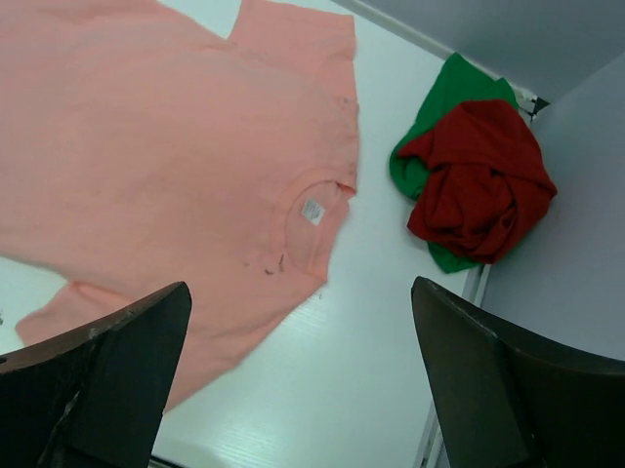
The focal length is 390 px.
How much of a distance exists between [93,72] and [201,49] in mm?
149

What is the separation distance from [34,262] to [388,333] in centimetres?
44.5

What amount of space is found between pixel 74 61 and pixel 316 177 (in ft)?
1.177

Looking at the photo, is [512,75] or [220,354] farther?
[512,75]

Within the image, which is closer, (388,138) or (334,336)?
(334,336)

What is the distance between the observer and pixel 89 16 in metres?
0.529

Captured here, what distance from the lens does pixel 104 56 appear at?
0.518 meters

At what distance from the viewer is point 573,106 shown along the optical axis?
0.597 m

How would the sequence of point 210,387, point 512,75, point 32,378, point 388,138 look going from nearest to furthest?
point 32,378, point 210,387, point 388,138, point 512,75

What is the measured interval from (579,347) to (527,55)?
18.39 inches

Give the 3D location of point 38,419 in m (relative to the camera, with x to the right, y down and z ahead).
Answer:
(-0.049, 0.033, 0.068)

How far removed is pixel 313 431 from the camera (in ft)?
1.551

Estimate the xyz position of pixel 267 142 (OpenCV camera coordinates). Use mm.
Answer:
(-65, -130, 534)

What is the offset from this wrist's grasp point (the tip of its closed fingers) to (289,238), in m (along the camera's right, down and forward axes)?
(-0.028, -0.017, 0.368)

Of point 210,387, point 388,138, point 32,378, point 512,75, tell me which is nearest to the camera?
point 32,378

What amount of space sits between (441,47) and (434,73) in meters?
0.063

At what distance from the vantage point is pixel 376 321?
0.520 metres

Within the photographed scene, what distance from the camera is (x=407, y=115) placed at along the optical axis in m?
0.606

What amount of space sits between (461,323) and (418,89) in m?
0.598

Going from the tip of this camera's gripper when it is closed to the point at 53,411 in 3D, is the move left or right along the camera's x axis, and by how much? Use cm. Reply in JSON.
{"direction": "left", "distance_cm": 4.4}

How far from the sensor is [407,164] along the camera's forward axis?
56.4 cm

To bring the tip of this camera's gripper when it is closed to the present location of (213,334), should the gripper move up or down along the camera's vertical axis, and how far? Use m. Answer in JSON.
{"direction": "down", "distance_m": 0.100}

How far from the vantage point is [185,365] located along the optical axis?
0.457 m

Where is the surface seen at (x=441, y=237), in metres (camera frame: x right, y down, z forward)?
(0.171, 0.001, 0.517)

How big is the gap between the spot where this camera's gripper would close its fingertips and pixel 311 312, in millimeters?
364

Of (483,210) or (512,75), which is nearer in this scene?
(483,210)

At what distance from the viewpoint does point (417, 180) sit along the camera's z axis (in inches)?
21.57
